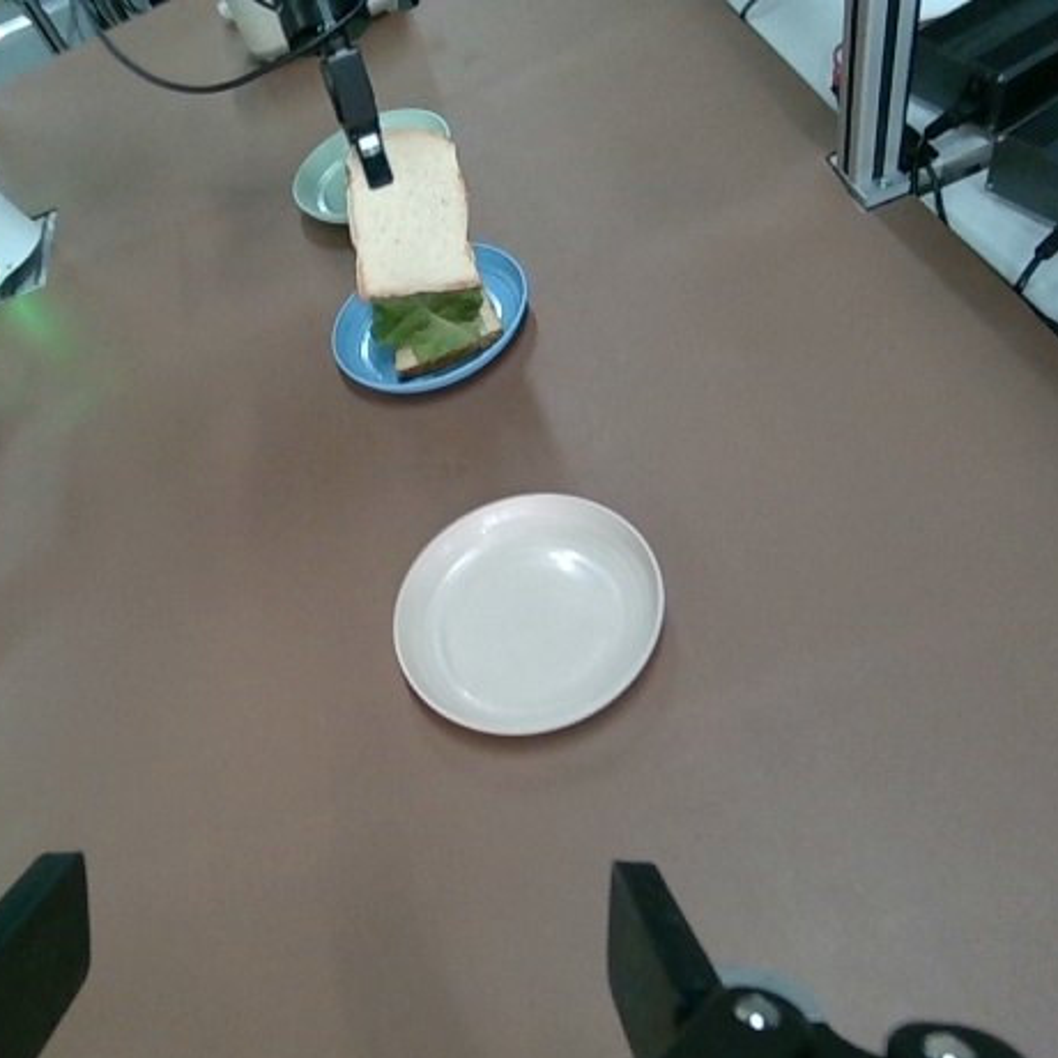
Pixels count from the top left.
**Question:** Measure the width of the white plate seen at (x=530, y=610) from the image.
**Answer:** Roughly 19.8 centimetres.

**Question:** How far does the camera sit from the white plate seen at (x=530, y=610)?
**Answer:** Looks like 66.0 centimetres.

